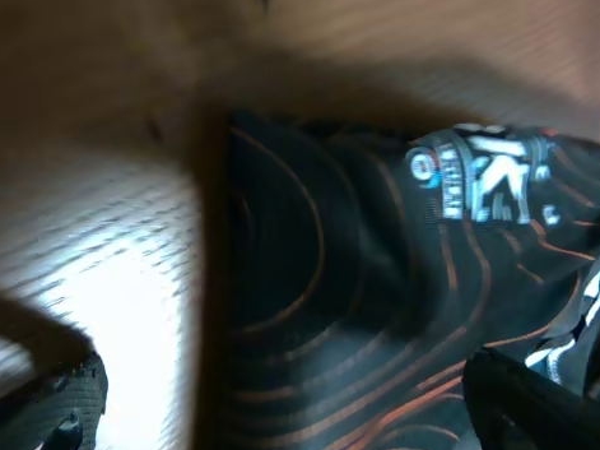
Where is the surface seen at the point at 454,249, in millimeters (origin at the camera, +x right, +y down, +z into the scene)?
(39, 6, 107)

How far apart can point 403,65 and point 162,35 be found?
0.073 m

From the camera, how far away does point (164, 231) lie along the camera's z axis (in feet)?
0.311

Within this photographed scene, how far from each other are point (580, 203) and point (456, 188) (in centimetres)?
7.1

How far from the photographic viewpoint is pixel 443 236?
0.103 meters

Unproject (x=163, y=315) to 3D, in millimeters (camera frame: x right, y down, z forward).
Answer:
(-34, 23, 103)

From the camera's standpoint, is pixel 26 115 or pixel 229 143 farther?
pixel 229 143

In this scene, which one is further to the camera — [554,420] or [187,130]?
[187,130]

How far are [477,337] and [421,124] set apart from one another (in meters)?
0.069

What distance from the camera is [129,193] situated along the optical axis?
0.087 metres

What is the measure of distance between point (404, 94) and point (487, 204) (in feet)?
0.137

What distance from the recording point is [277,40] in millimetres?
95

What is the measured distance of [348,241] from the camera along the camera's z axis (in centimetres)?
9.0

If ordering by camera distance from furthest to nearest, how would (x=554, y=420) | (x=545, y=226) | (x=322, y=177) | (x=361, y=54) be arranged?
(x=545, y=226), (x=361, y=54), (x=322, y=177), (x=554, y=420)

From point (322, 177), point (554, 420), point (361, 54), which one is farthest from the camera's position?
point (361, 54)

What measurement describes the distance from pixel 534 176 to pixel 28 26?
13.0 cm

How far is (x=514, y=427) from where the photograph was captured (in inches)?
3.08

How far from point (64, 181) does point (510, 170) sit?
111mm

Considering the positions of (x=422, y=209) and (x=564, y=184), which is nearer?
(x=422, y=209)

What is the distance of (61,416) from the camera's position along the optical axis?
76 millimetres

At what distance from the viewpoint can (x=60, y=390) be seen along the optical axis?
75 mm

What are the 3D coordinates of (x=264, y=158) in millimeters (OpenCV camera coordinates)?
(-8, -14, 88)

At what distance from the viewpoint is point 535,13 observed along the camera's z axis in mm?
155
